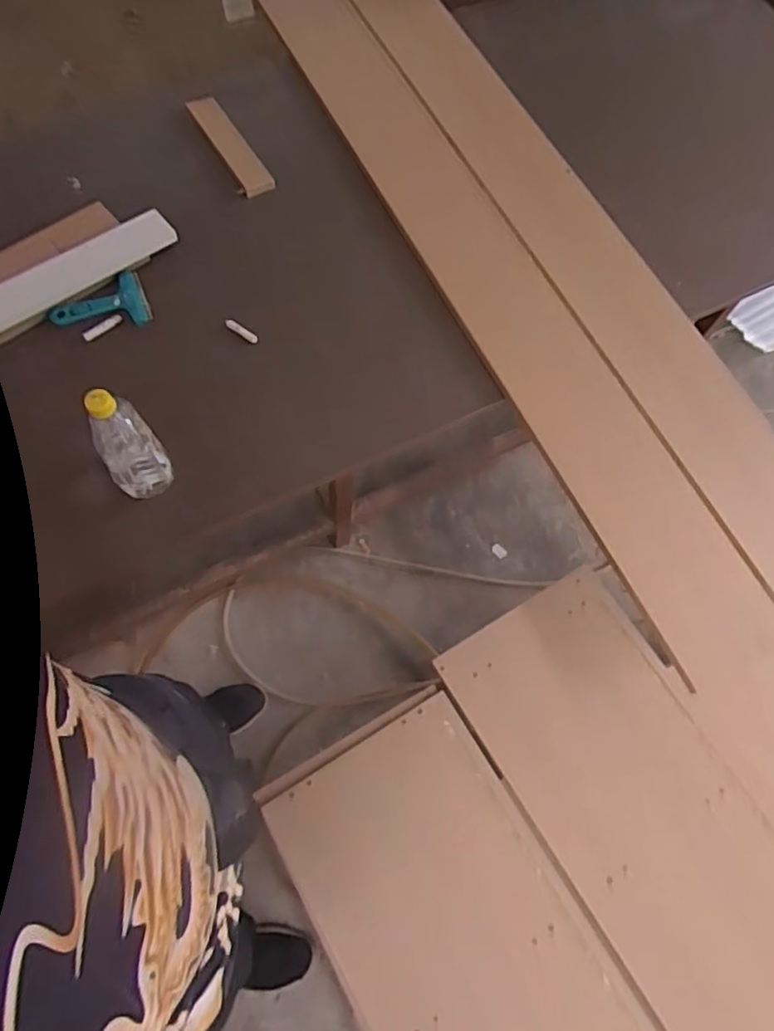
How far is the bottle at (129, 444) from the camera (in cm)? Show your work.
Edge pixels: (95, 388), (154, 496)
Real size ~ 15.6 cm
Size in the image = sqrt((154 - 95)**2 + (496 - 388)**2) = 123 px
Focal length ~ 650 px
Depth = focal length * real size / size in the image = 650 * 15.6 / 123 = 82.4 cm
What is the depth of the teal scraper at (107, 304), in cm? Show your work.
Edge pixels: (48, 319), (140, 281)
Real size ~ 15.5 cm
Size in the image = sqrt((140 - 48)**2 + (319 - 281)**2) = 100 px
Depth = focal length * real size / size in the image = 650 * 15.5 / 100 = 100.8 cm
